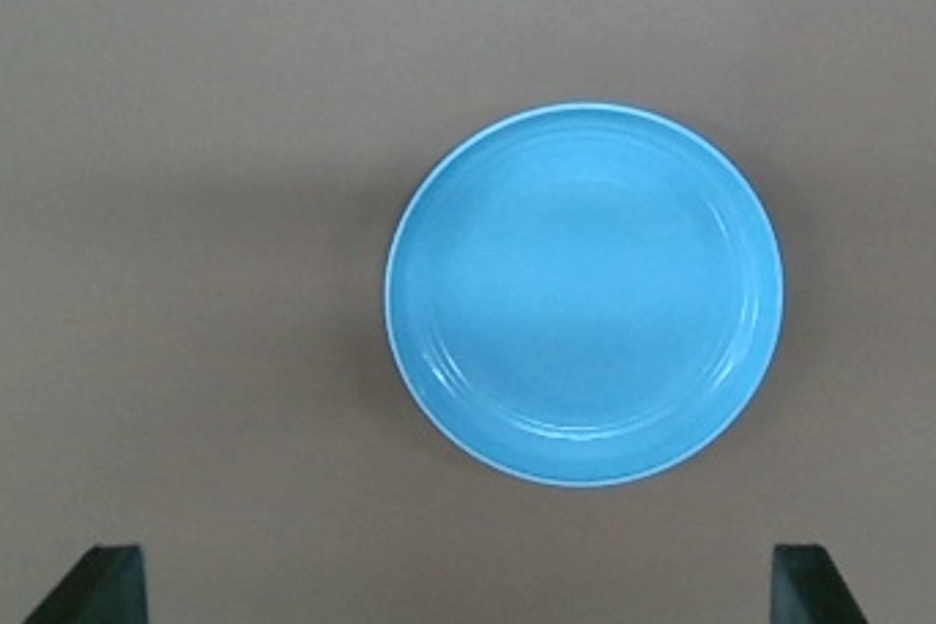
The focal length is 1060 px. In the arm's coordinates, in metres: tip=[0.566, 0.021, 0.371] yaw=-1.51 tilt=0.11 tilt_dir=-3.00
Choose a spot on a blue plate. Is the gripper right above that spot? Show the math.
Blue plate: at (584, 266)
Going straight down, the gripper lands at: (500, 146)
Gap right in the image ~ 0.040 m
Gap up in the image ~ -0.064 m
Image right, in the arm's axes = (cos(yaw), sin(yaw)) = (cos(-1.51), sin(-1.51)) = (0.061, -0.998)
Image up, in the arm's axes = (-sin(yaw), cos(yaw)) = (0.998, 0.061)
Move = gap right * image right + gap up * image up = 0.040 * (0.061, -0.998) + (-0.064) * (0.998, 0.061) = (-0.061, -0.044) m
Goal = tip + move = (0.566, 0.021) + (-0.061, -0.044) = (0.505, -0.023) m
Length of the move = sqrt((-0.061)**2 + (-0.044)**2) = 0.075 m
Lined up (within 0.02 m)? 0.075 >= 0.02, so no
